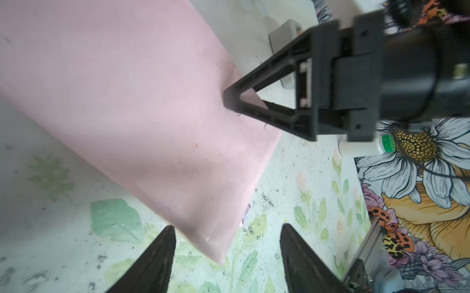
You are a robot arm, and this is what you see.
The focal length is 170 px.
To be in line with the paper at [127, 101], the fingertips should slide 0.068 metres left.
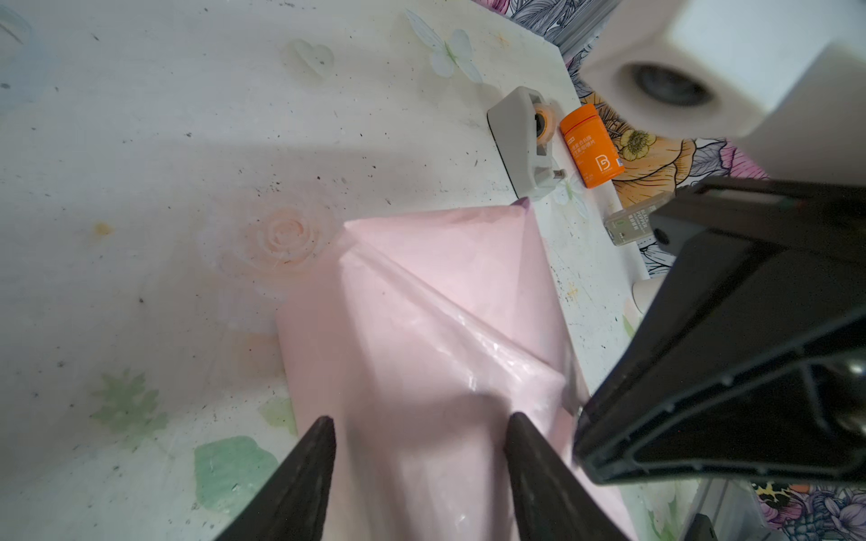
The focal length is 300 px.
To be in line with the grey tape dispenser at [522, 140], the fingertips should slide 0.120 metres right.
